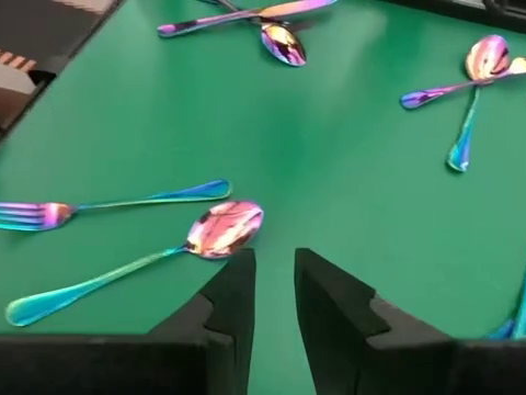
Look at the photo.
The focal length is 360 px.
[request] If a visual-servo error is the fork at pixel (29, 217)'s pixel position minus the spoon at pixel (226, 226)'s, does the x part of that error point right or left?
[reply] left
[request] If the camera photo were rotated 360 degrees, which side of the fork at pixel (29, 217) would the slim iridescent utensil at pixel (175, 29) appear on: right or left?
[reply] right
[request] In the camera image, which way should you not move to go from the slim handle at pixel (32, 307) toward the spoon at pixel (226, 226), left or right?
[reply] left
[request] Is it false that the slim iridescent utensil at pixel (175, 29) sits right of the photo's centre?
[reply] yes
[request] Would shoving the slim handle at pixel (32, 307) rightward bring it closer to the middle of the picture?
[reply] yes
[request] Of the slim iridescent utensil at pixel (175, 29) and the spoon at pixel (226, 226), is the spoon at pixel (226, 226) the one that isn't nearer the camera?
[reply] no
